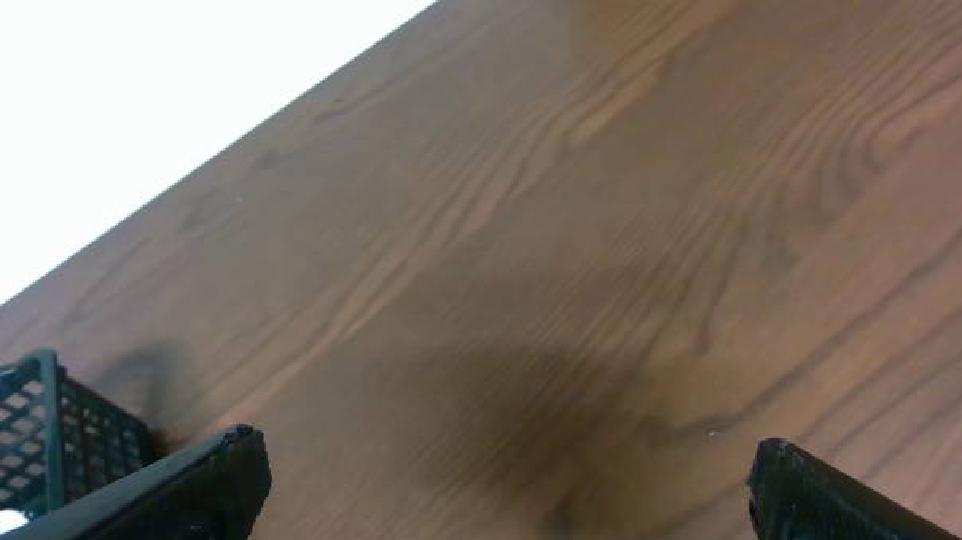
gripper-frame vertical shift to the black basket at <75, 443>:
0.123 m down.
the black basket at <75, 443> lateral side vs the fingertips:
Left.
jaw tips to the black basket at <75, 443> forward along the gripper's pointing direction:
0.144 m.
